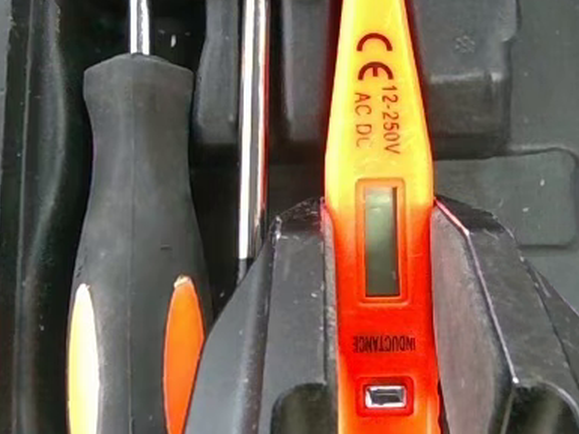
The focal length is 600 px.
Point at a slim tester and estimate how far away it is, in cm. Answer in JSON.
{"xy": [379, 200], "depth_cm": 9.4}
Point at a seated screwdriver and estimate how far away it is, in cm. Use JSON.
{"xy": [136, 322], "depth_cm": 9.3}
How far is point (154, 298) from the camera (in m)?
0.095
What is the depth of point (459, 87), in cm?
10.0
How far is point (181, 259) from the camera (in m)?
0.098
